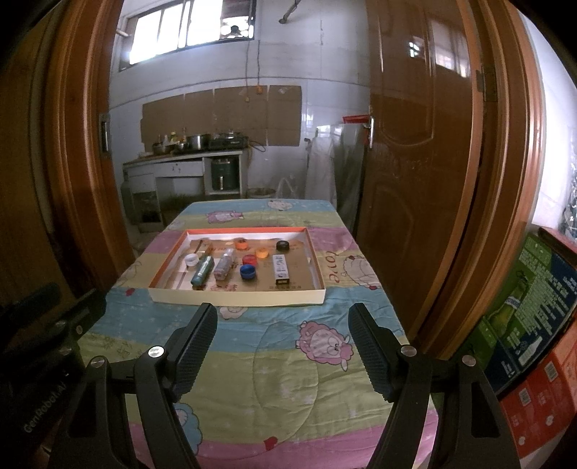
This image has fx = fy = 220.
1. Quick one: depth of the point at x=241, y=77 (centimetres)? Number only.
175
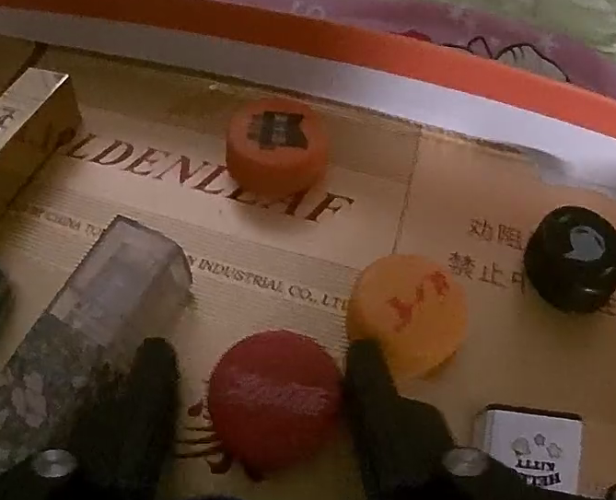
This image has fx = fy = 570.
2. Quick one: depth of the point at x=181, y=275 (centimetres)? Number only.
13
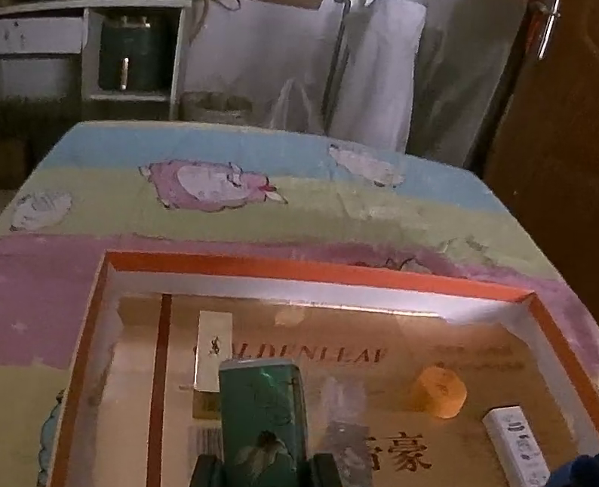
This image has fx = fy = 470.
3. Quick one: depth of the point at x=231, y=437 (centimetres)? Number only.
11
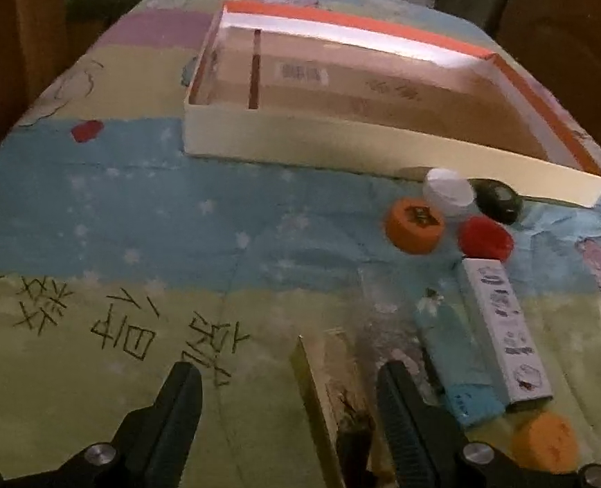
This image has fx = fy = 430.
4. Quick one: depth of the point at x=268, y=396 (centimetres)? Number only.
15
